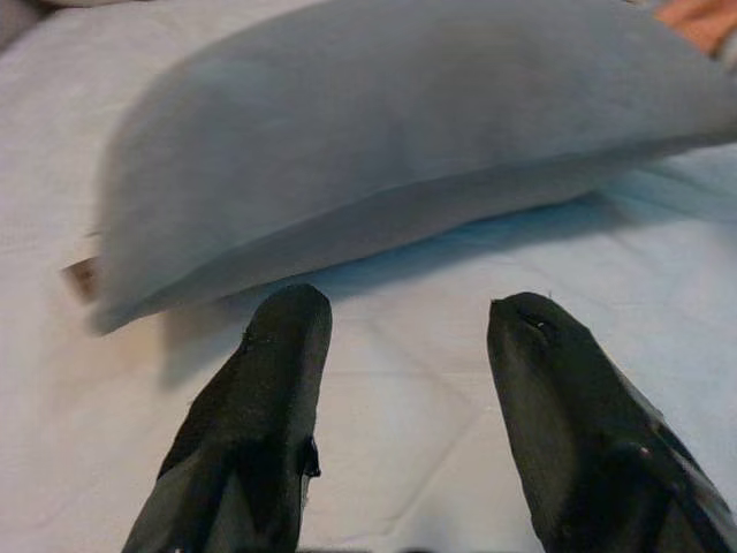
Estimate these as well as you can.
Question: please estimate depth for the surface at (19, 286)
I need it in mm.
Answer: around 402 mm

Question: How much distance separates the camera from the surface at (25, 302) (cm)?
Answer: around 39 cm

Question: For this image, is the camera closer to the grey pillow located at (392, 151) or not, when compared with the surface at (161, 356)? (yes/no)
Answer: yes

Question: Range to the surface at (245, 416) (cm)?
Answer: around 6 cm

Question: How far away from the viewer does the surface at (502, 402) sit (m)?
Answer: around 0.10 m

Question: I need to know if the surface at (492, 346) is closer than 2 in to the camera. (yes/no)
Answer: no

